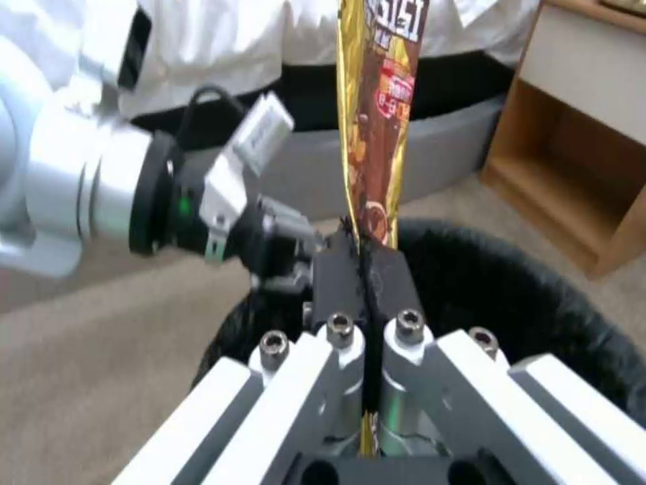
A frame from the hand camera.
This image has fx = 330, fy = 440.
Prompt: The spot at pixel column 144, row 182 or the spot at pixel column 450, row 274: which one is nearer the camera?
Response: spot at pixel column 144, row 182

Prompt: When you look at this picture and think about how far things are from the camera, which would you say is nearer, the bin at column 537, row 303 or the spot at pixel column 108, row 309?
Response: bin at column 537, row 303

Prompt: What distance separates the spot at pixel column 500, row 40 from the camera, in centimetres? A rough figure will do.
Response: 87

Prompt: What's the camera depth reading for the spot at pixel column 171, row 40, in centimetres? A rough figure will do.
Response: 54

